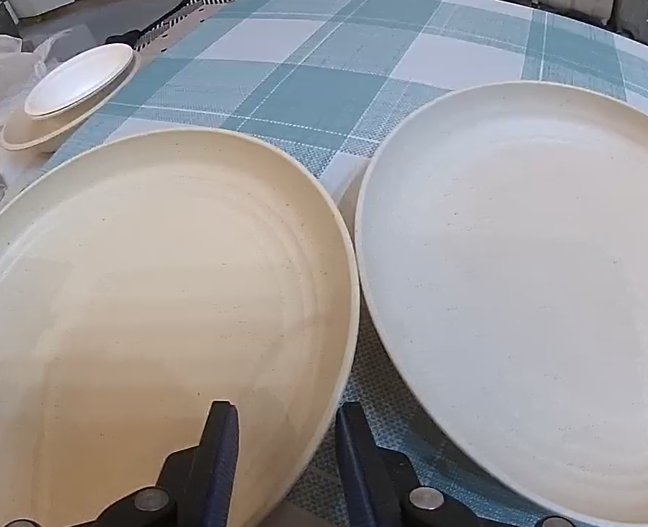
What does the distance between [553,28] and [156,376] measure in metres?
0.397

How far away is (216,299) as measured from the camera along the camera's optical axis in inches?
7.04

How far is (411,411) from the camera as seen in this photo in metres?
0.148

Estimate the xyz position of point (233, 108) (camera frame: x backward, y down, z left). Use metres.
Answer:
(-0.273, -0.103, 0.057)

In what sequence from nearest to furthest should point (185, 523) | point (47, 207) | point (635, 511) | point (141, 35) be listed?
point (185, 523)
point (635, 511)
point (47, 207)
point (141, 35)

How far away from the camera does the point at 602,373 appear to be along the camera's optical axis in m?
0.141

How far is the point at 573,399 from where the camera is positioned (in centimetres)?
13.7

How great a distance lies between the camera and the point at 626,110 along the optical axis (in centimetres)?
19.5

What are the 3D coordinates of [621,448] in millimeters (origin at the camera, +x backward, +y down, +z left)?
(-123, 62, -110)

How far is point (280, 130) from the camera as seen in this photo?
0.822 feet

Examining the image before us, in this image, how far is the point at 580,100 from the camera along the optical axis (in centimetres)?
20.4

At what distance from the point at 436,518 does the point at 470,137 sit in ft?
0.599

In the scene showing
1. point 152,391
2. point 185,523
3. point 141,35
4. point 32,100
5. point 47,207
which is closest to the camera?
point 185,523

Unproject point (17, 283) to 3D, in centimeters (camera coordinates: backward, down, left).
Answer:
(-18.6, 0.7, 15.5)

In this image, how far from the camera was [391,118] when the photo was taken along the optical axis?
0.245 metres

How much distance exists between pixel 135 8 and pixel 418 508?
8.782 feet

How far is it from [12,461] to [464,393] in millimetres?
179

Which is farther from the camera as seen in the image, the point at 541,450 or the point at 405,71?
the point at 405,71

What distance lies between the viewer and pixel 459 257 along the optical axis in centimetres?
18.1

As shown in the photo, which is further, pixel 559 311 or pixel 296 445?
pixel 559 311

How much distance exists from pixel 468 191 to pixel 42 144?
1.458 ft

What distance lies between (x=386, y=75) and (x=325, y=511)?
25.5 centimetres

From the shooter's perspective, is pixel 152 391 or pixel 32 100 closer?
pixel 152 391
